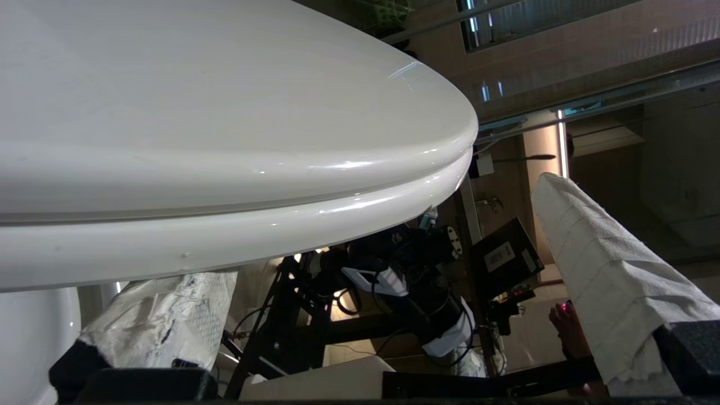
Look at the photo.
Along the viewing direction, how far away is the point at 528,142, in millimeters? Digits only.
1573
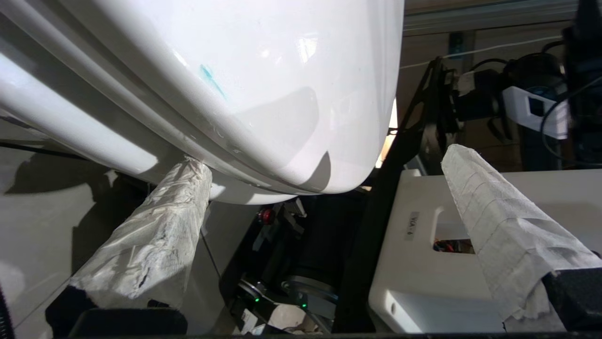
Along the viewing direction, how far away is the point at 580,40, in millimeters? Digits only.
442
